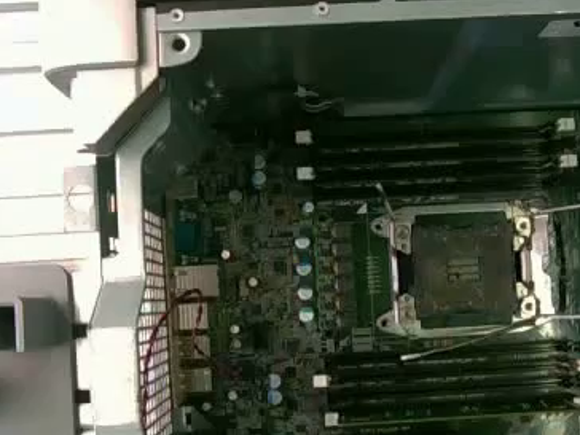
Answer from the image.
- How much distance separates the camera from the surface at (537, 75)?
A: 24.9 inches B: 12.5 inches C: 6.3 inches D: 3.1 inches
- B
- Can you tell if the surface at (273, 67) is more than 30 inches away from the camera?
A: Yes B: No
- B
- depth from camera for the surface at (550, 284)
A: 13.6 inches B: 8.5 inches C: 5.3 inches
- A
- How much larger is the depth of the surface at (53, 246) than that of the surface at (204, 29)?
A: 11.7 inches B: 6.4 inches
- B
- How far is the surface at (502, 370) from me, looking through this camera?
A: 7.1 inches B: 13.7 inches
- B
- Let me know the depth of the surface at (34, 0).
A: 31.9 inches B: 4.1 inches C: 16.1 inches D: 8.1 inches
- C
